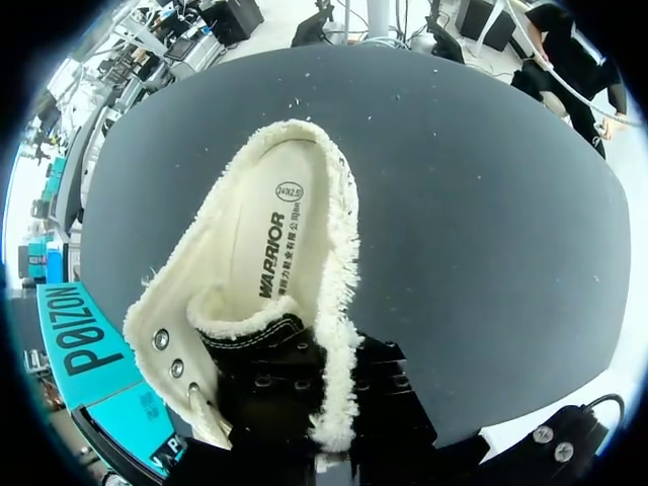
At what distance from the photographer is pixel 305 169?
4.07 inches

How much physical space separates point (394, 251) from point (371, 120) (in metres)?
0.100

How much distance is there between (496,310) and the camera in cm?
12.1

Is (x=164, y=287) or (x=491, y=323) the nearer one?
(x=164, y=287)

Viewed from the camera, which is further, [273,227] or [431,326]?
[431,326]

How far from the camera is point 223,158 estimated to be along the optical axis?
0.158 m

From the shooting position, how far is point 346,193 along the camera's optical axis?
89mm

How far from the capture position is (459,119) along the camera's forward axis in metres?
0.130

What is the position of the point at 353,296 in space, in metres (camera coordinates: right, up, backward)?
(0.015, -0.030, -0.136)

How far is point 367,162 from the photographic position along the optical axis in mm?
140

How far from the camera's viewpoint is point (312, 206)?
10.2 cm

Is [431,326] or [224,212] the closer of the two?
[224,212]

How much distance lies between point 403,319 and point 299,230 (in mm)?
90

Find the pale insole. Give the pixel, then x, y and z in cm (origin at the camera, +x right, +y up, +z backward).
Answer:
(268, 259), at (-3.2, -0.5, -10.7)

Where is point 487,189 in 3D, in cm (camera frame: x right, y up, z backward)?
(11.9, 4.5, -12.6)

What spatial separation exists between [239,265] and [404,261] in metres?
0.101

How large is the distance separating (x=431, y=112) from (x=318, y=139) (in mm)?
110

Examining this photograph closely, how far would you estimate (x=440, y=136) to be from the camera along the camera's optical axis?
0.434 ft
